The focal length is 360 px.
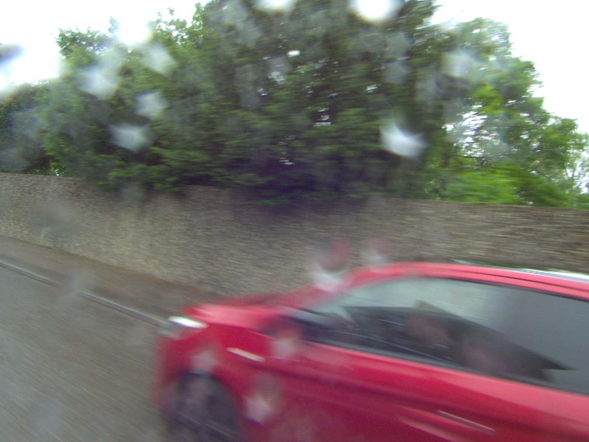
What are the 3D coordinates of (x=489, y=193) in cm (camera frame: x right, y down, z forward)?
(325, -44, 612)

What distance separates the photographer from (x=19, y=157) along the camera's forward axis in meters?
14.2

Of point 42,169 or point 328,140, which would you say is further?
point 42,169

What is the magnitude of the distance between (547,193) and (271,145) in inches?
431

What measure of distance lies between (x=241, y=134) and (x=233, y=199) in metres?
1.78

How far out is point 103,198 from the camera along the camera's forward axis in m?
10.1

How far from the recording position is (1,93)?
13705 millimetres

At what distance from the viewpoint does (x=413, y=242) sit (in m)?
5.70

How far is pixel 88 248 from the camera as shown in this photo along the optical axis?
10067 mm

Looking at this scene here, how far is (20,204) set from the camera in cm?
1259

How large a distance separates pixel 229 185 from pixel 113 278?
3.58 metres

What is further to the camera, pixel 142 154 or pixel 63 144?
pixel 142 154

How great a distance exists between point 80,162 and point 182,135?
4.65 meters

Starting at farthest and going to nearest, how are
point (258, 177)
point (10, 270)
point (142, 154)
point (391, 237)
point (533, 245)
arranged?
point (142, 154), point (10, 270), point (258, 177), point (391, 237), point (533, 245)

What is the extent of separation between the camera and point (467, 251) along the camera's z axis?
17.5 ft

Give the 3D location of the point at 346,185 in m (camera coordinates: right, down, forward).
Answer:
(0.90, -0.59, 6.35)

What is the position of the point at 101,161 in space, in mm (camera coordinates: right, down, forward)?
(-4443, -1321, 8369)

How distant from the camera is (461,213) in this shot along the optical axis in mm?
5418

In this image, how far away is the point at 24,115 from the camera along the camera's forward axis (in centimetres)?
1423

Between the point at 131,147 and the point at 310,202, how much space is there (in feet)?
14.9

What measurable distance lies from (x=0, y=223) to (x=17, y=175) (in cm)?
265

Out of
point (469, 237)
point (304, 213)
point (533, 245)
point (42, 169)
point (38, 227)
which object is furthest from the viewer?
point (42, 169)

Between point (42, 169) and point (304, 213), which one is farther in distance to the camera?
point (42, 169)
